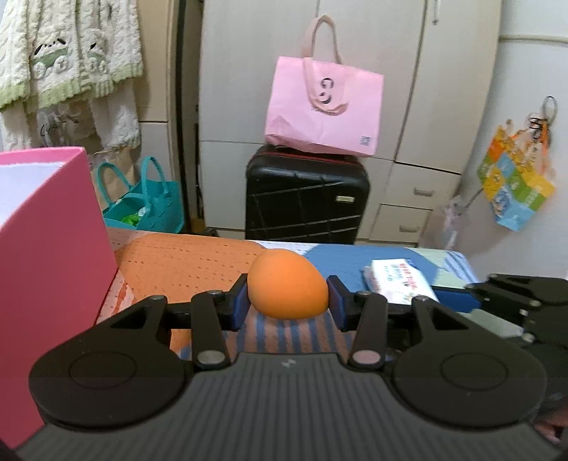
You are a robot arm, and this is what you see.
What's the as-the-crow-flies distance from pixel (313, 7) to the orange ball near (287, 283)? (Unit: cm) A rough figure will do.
That's roughly 80 centimetres.
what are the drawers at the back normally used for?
storing things
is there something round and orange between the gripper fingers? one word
Yes
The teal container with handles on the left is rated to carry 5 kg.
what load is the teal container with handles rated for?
It's rated to carry 5 kg.
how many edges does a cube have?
12 edges
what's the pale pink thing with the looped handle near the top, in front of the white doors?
It's a pink tote bag.
